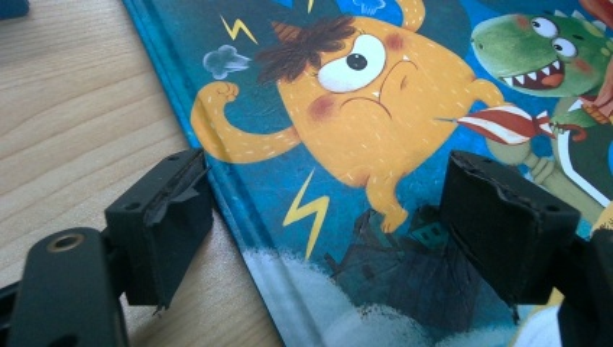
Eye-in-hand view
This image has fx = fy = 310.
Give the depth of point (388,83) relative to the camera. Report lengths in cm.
Approx. 12.0 cm.
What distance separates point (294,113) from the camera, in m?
Approx. 0.104 m.
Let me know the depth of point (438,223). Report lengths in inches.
Approx. 3.8 in.
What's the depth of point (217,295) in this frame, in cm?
Approx. 9.1 cm.
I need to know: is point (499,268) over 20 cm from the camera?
No.
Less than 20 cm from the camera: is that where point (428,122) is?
Yes.
